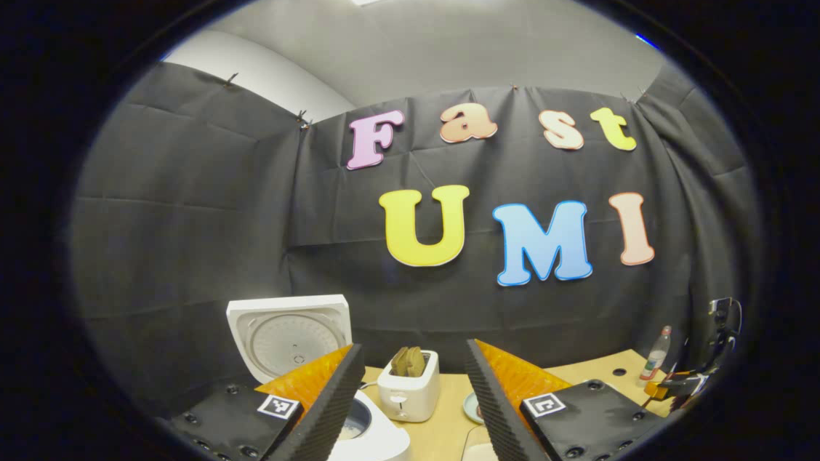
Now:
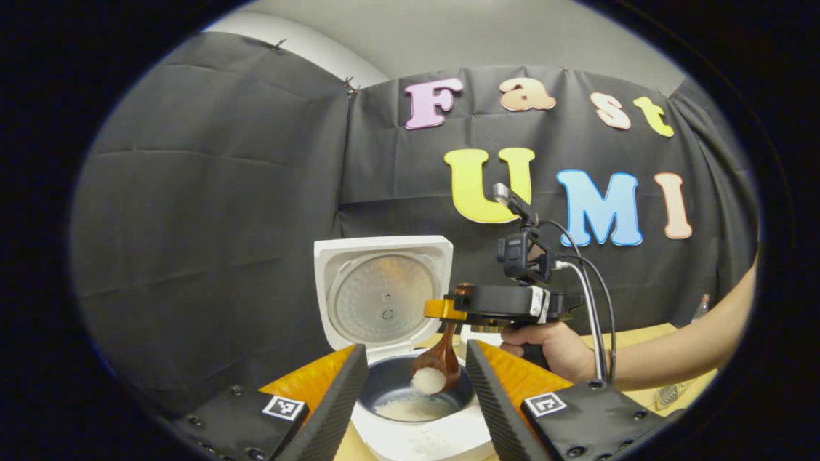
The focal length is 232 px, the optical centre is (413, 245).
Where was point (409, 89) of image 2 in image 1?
[353, 125]
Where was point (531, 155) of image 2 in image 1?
[466, 192]
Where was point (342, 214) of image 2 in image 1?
[290, 256]
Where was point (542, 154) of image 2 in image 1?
[479, 189]
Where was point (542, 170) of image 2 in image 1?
[479, 207]
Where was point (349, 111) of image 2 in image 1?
[298, 149]
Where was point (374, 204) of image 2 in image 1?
[316, 246]
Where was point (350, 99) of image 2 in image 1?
[301, 136]
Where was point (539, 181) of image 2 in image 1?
[475, 219]
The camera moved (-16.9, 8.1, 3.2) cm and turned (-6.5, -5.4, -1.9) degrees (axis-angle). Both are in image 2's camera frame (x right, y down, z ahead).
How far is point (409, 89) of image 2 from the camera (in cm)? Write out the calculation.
In image 1: (353, 125)
Lens distortion: too large to triangulate
Depth by eye ≈ 92.6 cm
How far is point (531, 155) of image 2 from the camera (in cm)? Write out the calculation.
In image 1: (466, 192)
Lens distortion: too large to triangulate
Depth by eye ≈ 74.3 cm
